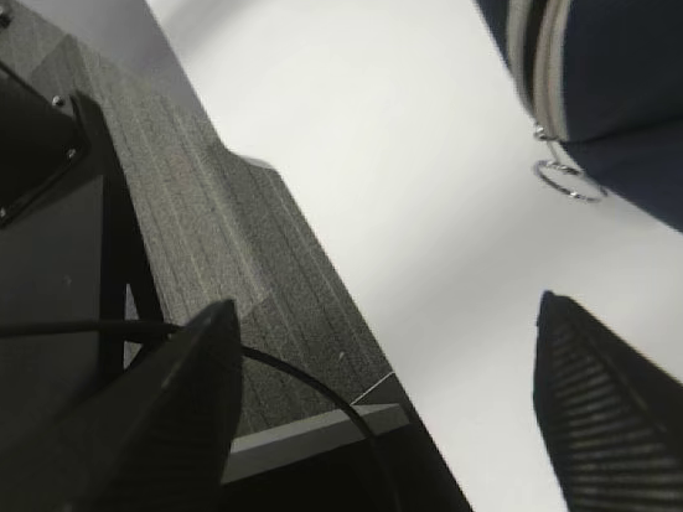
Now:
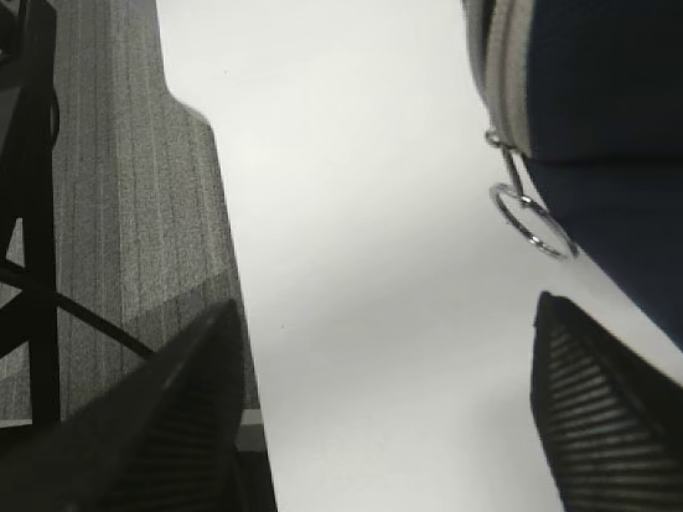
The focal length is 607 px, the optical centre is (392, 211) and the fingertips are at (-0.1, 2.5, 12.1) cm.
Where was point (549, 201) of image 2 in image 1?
[584, 166]
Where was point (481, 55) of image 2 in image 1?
[526, 78]
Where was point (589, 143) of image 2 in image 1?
[611, 124]
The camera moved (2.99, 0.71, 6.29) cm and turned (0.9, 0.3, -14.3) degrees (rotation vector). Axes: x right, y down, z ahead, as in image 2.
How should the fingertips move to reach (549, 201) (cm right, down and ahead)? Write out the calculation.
Match in image 1: (584, 166)
Lens distortion: small
With the camera's turn undone = (584, 166) rotated by (-0.9, -0.3, 14.3) degrees = (584, 224)
Parallax in x = 584 - 549 = 35 px
Pixels from centre = 584 - 392 = 192 px
Depth = (focal length · move right - pixels from centre · move ahead) / parallax = (607 · 2.99 - 192 · 6.29) / 35 = (1814.93 - 1207.68) / 35 = 607.25 / 35 = 17.4 cm
Right of the camera = (x - centre x) · depth / focal length = (549 - 392) · 17.4 / 607 = 4.5 cm
Down from the camera = (y - centre y) · depth / focal length = (201 - 211) · 17.4 / 607 = -0.3 cm
Offset = (right, down, depth) - fingertips = (4.5, -0.3, 17.4) - (-0.1, 2.5, 12.1) = (4.6, -2.8, 5.3) cm
Is that point where the fingertips would close? no
